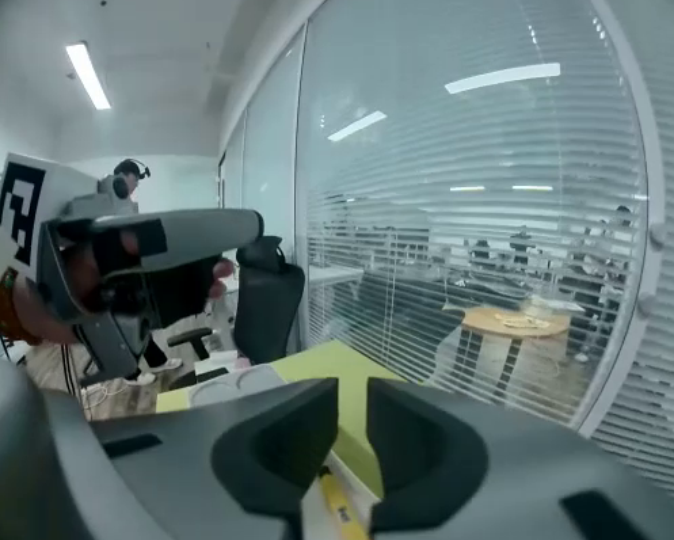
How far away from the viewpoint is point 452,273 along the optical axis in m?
0.401

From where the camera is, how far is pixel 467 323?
380 millimetres

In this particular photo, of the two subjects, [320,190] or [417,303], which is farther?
[320,190]

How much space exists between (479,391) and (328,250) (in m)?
0.636

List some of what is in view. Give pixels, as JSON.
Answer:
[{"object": "yellow utility knife", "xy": [343, 516]}]

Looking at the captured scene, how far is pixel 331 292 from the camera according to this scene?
787 millimetres

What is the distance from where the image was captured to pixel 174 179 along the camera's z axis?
8.590 ft

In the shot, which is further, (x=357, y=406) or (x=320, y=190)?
(x=320, y=190)

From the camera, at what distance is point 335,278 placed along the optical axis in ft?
2.472

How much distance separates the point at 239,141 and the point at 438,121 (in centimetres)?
203.8

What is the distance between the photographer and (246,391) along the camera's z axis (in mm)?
353

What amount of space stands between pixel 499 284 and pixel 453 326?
14.1 centimetres

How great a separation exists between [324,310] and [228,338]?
959 mm

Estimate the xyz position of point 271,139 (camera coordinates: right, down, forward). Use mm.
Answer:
(-388, -765, 1076)

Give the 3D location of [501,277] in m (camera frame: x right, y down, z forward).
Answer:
(0.308, 0.012, 0.318)

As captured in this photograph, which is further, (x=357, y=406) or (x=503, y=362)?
(x=357, y=406)

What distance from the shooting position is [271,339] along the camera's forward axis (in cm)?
90.0

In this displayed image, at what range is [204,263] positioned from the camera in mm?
128
